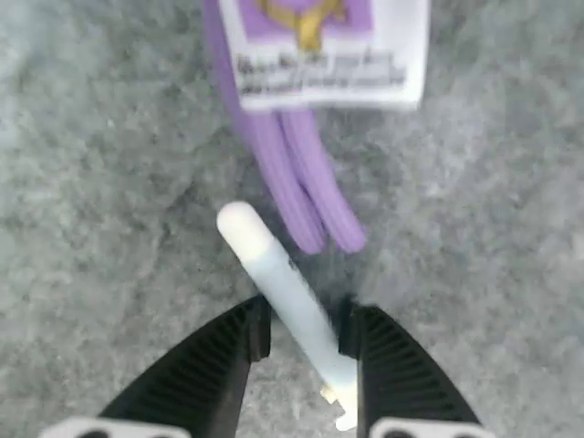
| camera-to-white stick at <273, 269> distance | 12.1 centimetres |
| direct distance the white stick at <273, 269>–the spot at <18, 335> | 8.5 centimetres |
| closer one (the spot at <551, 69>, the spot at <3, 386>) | the spot at <551, 69> |
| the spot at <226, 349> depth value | 10.0 centimetres |
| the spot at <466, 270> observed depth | 12.5 centimetres |
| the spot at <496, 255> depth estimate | 12.3 centimetres |
